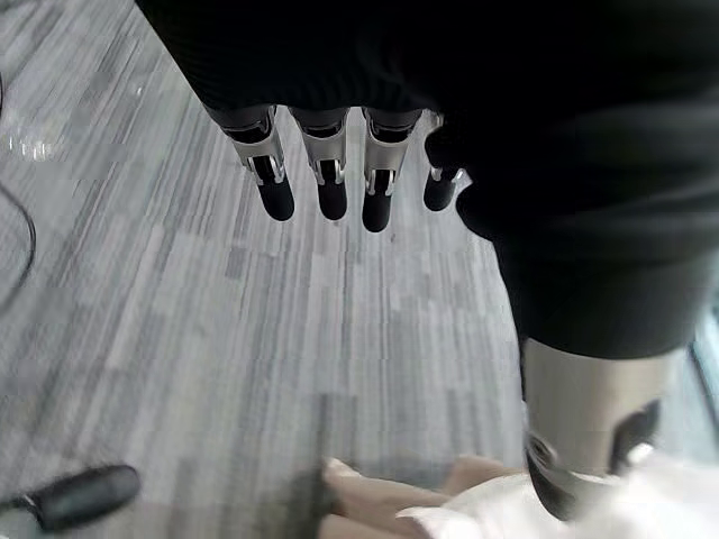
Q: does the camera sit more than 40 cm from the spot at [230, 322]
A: yes
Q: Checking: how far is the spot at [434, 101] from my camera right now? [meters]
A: Its depth is about 0.065 m.
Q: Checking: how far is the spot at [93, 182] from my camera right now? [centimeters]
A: 68.9 cm, roughly.
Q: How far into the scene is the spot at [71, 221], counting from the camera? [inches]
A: Roughly 25.1 in from the viewpoint.
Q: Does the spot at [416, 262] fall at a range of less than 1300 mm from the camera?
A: yes
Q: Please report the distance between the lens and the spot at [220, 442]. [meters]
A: The camera is 0.577 m from the spot at [220, 442].
